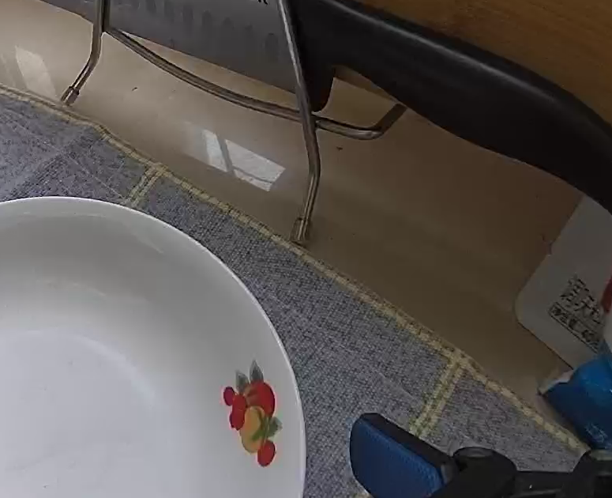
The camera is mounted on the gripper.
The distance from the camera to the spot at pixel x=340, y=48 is 184 mm.
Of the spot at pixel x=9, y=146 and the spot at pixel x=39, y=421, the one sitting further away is the spot at pixel x=9, y=146.
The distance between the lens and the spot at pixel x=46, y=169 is 244 mm.
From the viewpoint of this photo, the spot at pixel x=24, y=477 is 164 mm away.
